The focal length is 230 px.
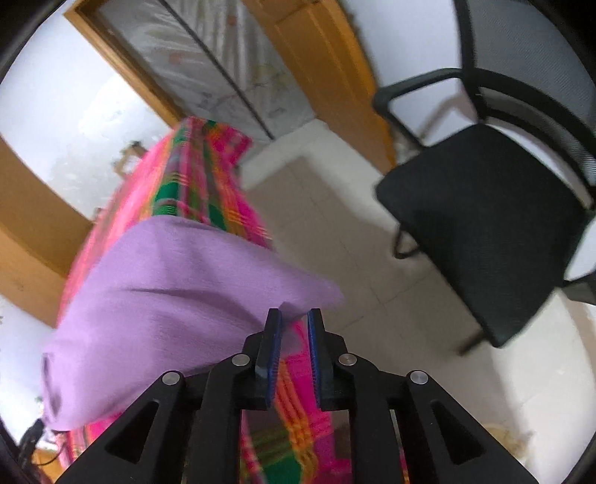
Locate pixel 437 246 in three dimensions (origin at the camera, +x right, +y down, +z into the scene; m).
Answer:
(0.253, -0.016, 0.358)

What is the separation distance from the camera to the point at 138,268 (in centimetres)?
13.5

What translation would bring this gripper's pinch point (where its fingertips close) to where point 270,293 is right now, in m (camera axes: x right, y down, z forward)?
(-0.016, -0.015, 0.002)

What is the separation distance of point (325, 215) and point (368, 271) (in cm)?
36.8

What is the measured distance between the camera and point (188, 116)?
1277 mm

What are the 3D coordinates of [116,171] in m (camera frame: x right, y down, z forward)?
(-1.093, -0.513, 1.001)

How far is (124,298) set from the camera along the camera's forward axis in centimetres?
12.2

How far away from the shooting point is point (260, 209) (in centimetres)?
133.4

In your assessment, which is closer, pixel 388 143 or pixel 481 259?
pixel 481 259

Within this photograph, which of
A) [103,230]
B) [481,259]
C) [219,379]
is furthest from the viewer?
[103,230]

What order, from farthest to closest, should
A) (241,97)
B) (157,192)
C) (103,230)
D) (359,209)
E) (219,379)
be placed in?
(241,97) → (359,209) → (103,230) → (157,192) → (219,379)

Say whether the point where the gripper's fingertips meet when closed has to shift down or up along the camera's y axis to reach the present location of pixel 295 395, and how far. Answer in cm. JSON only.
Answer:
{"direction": "down", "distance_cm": 7.5}

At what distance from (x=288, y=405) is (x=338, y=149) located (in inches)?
55.14

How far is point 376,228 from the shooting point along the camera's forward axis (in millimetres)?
922

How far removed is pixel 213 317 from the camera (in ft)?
0.39

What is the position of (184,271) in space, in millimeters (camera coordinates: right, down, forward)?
(-71, 10, 132)

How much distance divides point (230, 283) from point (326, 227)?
37.23 inches

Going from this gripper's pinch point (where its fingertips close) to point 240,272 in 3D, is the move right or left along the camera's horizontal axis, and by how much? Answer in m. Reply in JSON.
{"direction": "left", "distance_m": 0.035}

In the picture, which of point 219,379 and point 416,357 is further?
point 416,357

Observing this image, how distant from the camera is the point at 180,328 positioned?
0.363ft

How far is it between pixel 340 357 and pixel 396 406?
28 millimetres

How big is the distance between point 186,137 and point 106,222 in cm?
28.6

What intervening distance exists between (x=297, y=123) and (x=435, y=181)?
154.0 centimetres

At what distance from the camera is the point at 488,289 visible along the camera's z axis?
27.4 cm

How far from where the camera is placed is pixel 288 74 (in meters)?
1.29

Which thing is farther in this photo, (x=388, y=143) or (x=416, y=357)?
(x=388, y=143)

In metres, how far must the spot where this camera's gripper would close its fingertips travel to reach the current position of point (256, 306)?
0.03
